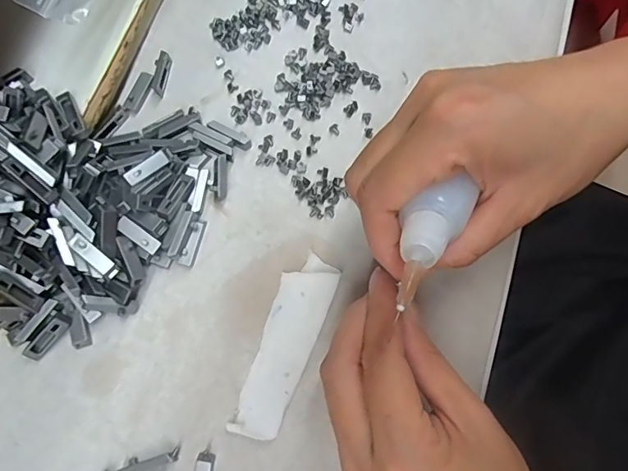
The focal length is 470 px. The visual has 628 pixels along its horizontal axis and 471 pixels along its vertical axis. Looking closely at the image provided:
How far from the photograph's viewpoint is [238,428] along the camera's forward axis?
0.214m

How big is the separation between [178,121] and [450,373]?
182 millimetres

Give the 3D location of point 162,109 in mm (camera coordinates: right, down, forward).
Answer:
(-82, -68, 256)

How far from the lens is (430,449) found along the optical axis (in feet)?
0.514

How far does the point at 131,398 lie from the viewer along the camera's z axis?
0.727 feet

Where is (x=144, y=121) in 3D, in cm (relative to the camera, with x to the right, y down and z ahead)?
(-9.0, -6.1, 25.3)

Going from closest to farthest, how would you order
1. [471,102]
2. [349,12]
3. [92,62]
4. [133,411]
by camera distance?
[471,102]
[133,411]
[92,62]
[349,12]

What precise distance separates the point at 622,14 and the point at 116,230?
1129 millimetres

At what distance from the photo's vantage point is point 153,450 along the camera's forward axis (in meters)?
0.216

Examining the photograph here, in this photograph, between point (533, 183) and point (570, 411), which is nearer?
point (533, 183)

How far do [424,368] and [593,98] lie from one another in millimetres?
115

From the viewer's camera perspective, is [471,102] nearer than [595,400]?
Yes

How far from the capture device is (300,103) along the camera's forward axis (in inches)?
10.17

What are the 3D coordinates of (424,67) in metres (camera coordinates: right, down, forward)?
(0.061, -0.094, 0.264)

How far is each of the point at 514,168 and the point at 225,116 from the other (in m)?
0.156

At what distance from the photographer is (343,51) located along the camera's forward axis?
0.872 ft

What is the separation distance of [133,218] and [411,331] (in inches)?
5.46

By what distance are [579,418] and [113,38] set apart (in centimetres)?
33.2

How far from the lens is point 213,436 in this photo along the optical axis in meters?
0.218

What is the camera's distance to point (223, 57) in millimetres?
265

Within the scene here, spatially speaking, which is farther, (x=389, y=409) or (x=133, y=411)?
(x=133, y=411)

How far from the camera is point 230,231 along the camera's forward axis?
0.242 m

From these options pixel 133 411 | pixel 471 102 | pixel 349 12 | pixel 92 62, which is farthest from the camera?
pixel 349 12
